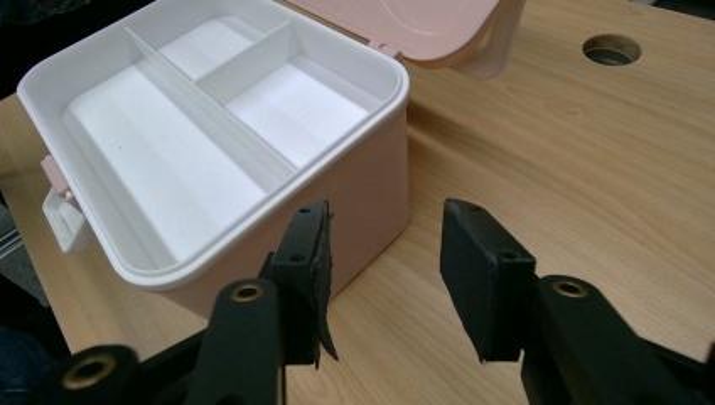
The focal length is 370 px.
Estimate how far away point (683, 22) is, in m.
0.36
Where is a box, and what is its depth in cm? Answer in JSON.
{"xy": [216, 113], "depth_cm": 20.2}
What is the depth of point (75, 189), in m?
0.17
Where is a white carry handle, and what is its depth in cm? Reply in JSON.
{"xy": [69, 238], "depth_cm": 19.4}
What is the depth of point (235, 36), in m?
0.27
